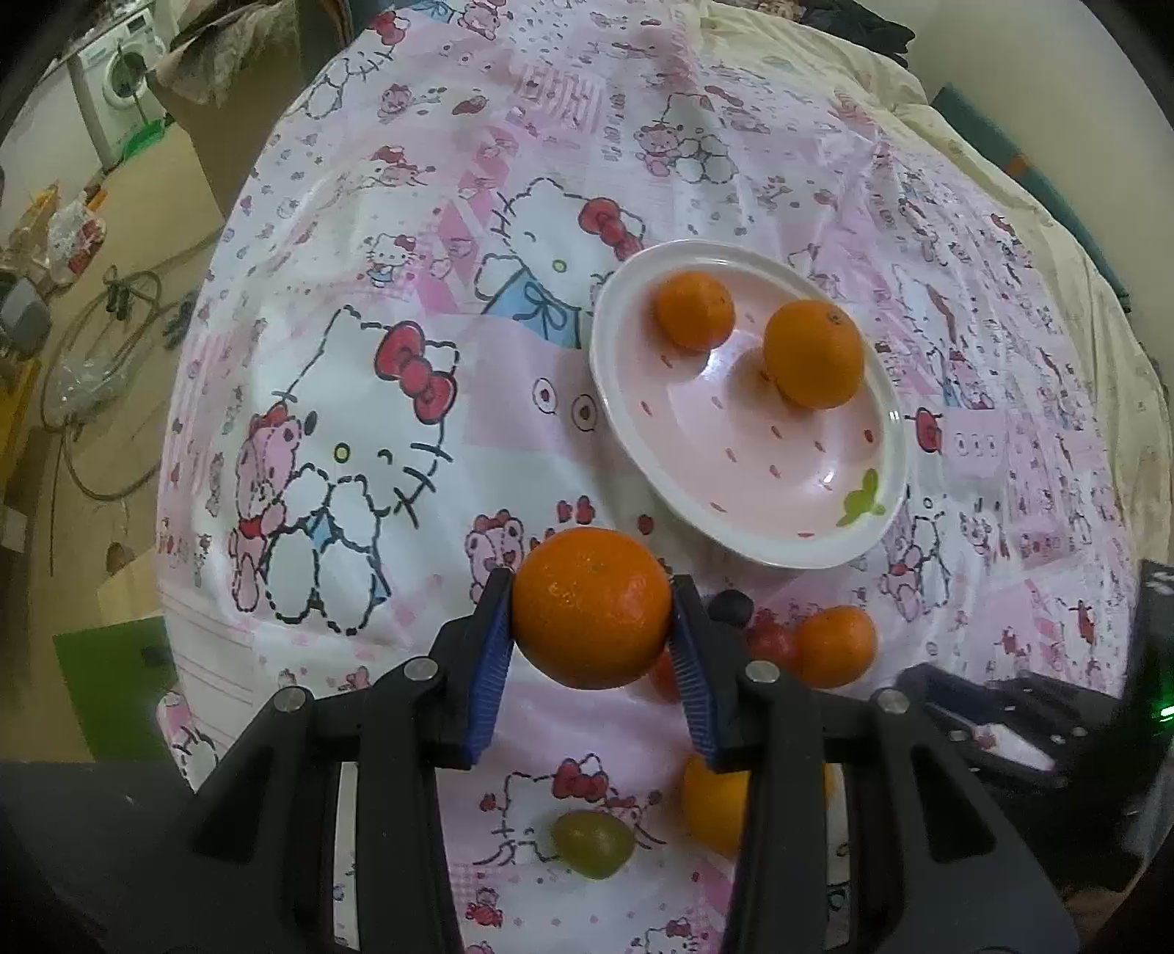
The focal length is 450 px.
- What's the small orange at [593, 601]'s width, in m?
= 0.038
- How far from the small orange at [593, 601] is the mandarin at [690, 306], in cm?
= 16.9
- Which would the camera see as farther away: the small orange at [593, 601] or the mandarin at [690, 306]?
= mandarin
